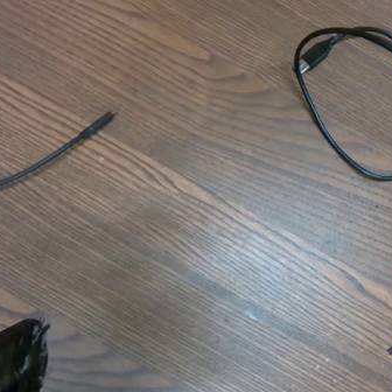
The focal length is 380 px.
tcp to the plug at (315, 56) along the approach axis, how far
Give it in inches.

Estimated 13.6 in.

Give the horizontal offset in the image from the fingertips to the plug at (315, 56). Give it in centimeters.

Roughly 8.1 cm right for the plug at (315, 56).

